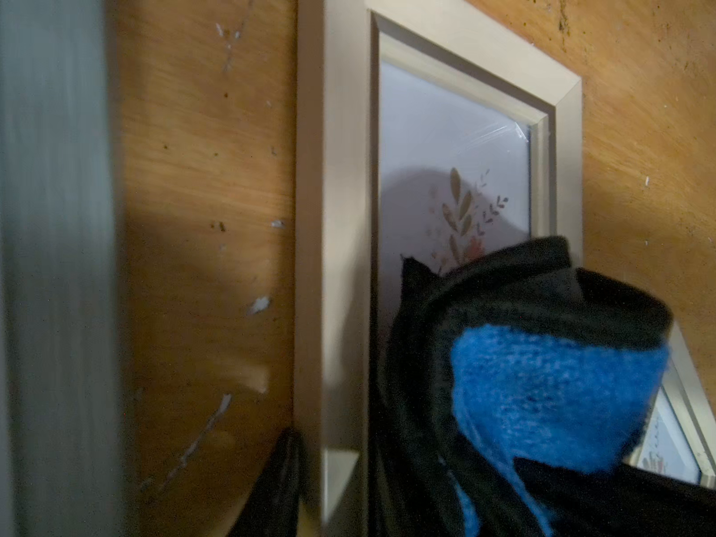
[request] What is the two-direction offset between the gripper axis and the cloth @ (556, 395) (millimeters)?
[reply] 60 mm right and 25 mm up
[request] Let me know the depth of the cloth @ (556, 395). (Unit: millimeters)
[reply] 78 mm
